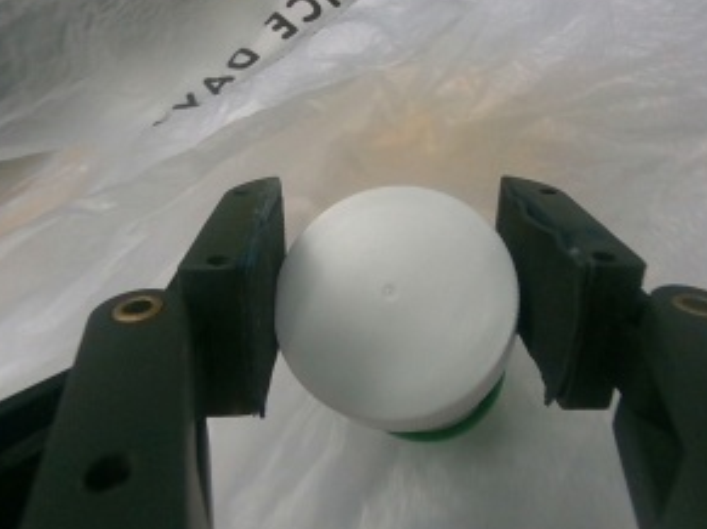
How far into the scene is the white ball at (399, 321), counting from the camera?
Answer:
3.4 in.
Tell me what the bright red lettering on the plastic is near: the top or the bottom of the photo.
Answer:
The top, but the lettering is black.
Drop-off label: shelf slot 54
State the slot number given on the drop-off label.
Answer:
The drop-off label gives slot 54.
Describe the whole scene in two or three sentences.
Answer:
A black two-fingered gripper is closed around a round, white, smooth-topped object with a bit of green showing beneath it. Behind and below it is crinkled, translucent whitish plastic, with some dark printed lettering near the top left.
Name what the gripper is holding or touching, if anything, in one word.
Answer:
Lid
